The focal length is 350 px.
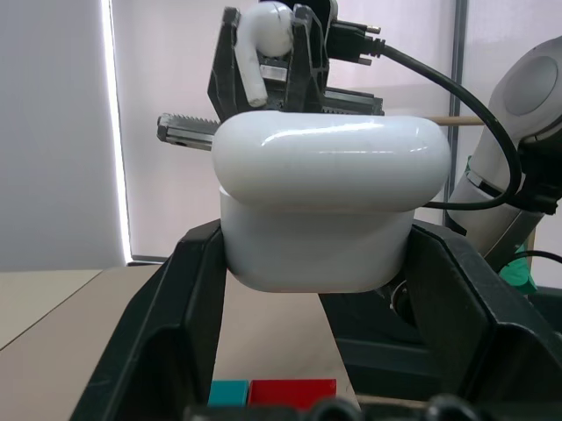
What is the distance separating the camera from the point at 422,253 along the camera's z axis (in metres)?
0.082

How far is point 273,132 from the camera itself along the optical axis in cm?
7.0

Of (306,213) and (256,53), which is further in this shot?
(256,53)

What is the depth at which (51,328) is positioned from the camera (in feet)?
1.438

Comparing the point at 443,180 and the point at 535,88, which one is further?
the point at 535,88

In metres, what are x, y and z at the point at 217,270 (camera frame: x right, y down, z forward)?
(-0.016, 0.014, 0.085)

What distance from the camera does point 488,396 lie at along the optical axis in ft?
0.211

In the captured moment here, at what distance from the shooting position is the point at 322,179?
70 millimetres

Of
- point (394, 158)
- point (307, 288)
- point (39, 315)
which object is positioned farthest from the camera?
point (39, 315)

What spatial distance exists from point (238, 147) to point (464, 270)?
0.051 metres

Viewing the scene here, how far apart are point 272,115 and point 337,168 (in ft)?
0.060

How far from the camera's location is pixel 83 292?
55.1cm

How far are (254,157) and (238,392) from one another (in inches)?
10.59

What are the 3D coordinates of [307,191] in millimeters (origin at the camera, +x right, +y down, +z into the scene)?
(5, -4, 72)

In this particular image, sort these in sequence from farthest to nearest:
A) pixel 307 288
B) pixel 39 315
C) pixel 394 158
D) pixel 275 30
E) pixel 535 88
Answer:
pixel 39 315, pixel 535 88, pixel 275 30, pixel 307 288, pixel 394 158

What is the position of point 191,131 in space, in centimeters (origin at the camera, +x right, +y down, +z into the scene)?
(-3.6, -3.3, 13.8)

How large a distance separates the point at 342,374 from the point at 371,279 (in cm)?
28.4

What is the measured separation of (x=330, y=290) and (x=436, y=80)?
0.178m

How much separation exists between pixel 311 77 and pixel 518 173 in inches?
6.88

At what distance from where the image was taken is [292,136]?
0.230 ft

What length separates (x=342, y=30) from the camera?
0.602ft

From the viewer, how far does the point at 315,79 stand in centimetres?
14.7

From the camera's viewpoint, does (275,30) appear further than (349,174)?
Yes
